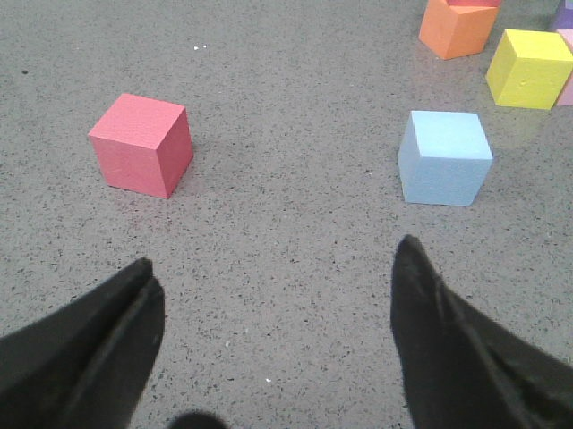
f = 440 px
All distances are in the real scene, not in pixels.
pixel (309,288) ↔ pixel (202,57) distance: 35.3 cm
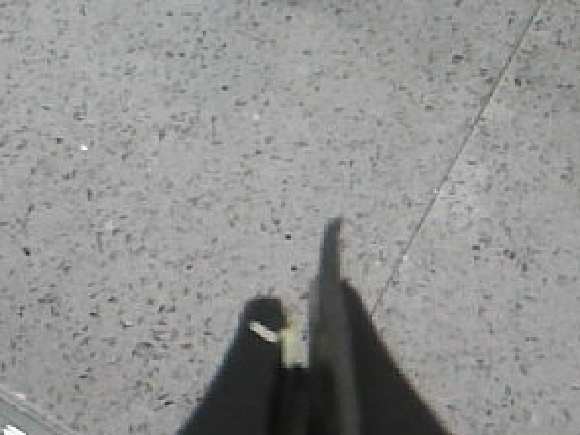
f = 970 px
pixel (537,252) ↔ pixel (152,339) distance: 12.4 cm
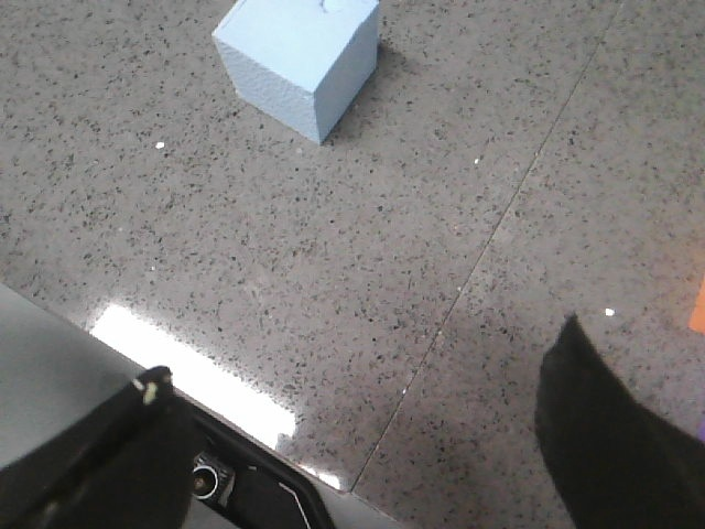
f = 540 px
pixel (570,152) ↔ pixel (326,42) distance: 15.3 cm
